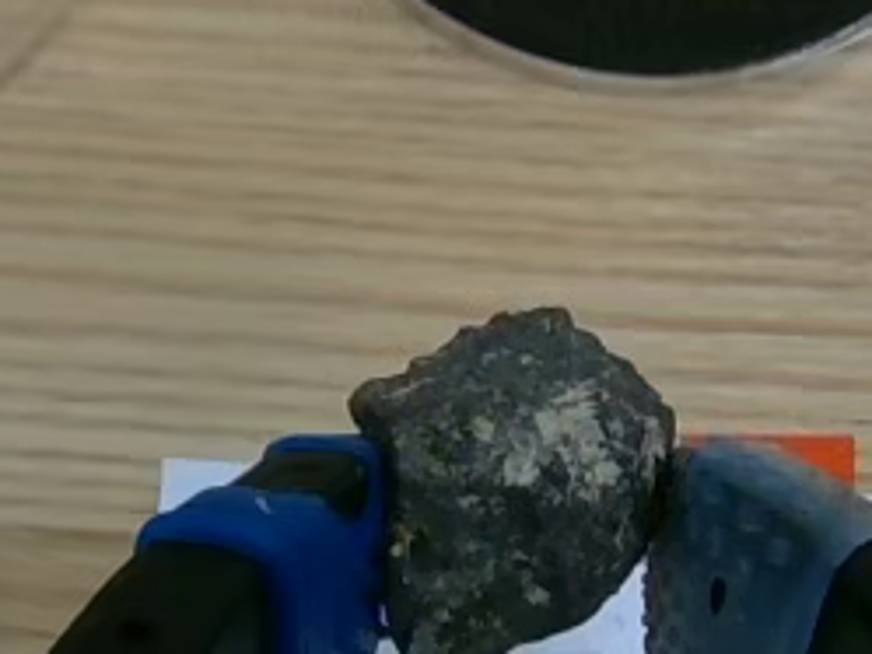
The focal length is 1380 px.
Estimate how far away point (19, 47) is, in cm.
15.8
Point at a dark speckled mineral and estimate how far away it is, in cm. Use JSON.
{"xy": [530, 442], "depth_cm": 12.4}
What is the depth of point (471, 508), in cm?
12.8
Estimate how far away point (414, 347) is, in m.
0.161
